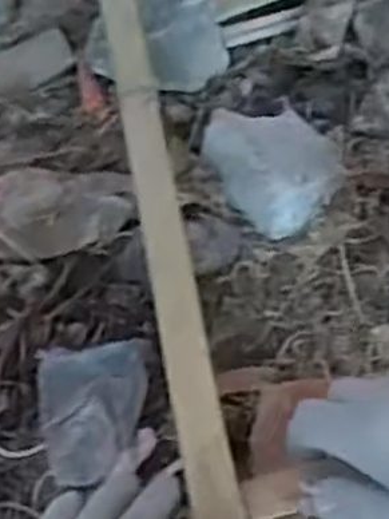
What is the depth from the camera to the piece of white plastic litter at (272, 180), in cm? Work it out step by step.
Edges: (203, 157), (341, 157)
Actual size across the view ≈ 10.8 cm
Apparent size = 341 - 203 = 138 px
Focal length ≈ 880 px
Distance = focal length * actual size / apparent size = 880 * 10.8 / 138 = 68.9 cm
